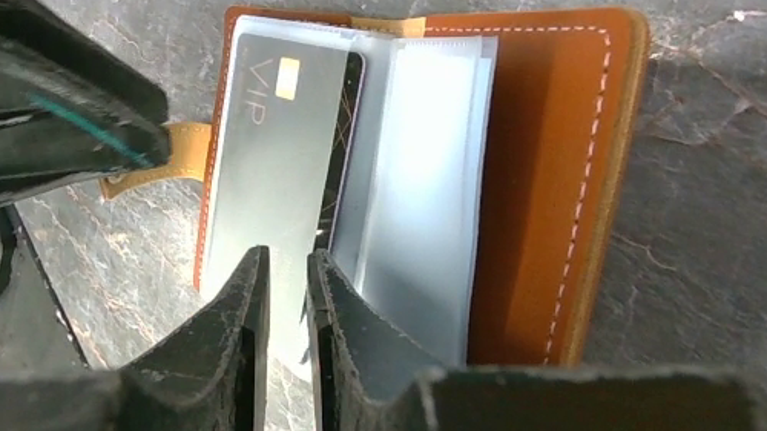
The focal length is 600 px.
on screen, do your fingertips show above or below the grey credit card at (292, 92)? below
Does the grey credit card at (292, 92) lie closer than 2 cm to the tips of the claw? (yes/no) no
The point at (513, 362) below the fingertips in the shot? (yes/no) yes
